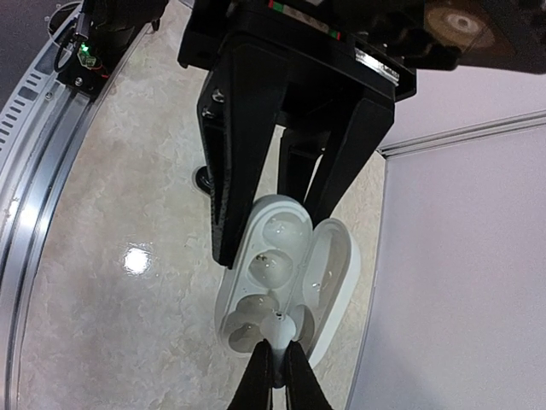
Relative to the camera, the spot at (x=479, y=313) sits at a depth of 20 in.
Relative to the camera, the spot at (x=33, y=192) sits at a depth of 11 in.
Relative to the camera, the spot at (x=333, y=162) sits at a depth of 4 in.
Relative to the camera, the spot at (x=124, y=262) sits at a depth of 14 in.
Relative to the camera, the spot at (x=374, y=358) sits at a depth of 26 in.
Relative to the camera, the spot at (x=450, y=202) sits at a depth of 26 in.
